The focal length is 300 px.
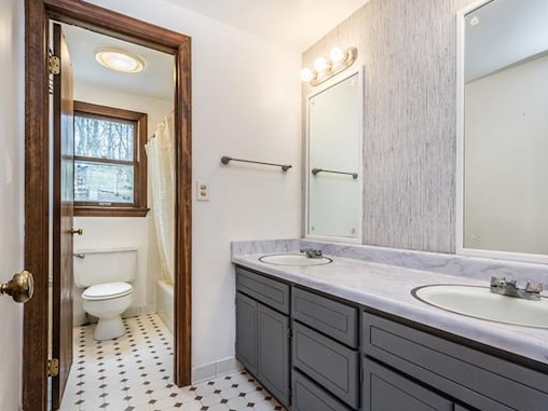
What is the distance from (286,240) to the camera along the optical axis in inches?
89.1

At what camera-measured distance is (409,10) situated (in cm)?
155

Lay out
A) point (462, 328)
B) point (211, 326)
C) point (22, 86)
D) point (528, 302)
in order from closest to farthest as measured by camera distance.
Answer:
point (462, 328) → point (528, 302) → point (22, 86) → point (211, 326)

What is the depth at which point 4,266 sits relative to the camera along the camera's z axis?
1254 millimetres

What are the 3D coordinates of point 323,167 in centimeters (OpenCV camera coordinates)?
(37, -27, 220)

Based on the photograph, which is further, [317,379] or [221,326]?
[221,326]

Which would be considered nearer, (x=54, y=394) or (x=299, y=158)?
(x=54, y=394)

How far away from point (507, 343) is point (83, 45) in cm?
302

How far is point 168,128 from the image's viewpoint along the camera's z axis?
2656mm

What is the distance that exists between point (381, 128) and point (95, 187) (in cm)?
280

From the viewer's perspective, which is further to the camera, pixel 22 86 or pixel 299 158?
pixel 299 158

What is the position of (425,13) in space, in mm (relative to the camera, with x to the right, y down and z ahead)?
(757, -951, 1468)

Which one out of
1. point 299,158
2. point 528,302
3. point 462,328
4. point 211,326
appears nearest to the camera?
point 462,328

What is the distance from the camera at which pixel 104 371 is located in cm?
208

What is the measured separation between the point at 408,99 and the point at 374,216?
0.65 m

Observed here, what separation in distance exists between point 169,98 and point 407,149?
2732 mm

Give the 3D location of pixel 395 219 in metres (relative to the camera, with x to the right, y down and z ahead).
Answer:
(0.67, 0.08, 1.60)

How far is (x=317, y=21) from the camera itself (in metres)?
2.01

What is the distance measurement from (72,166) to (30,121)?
2.40ft

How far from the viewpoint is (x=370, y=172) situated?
1.77 meters

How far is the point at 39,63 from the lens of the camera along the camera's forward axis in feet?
5.18

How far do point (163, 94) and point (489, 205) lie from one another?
3.11 metres

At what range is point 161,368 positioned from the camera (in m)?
2.10
